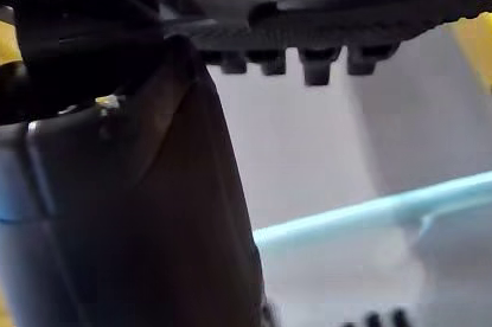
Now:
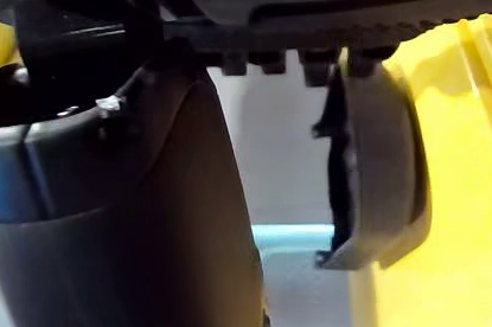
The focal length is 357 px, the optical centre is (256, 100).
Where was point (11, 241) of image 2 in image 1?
on the gripper
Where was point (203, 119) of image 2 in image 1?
on the gripper
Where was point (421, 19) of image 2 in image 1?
on the gripper
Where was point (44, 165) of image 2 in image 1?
on the gripper
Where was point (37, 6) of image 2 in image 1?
on the gripper
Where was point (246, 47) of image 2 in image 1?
on the gripper
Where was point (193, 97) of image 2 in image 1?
on the gripper
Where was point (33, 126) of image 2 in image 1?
on the gripper
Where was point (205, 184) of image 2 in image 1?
on the gripper
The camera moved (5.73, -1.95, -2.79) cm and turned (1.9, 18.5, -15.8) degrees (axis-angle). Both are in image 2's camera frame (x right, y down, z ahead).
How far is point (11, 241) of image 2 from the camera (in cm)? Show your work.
Same point in image 1: it moves with the camera, so can't triangulate
Depth ≈ 5.2 cm
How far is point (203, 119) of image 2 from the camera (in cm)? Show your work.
Same point in image 1: it moves with the camera, so can't triangulate
Depth ≈ 7.0 cm
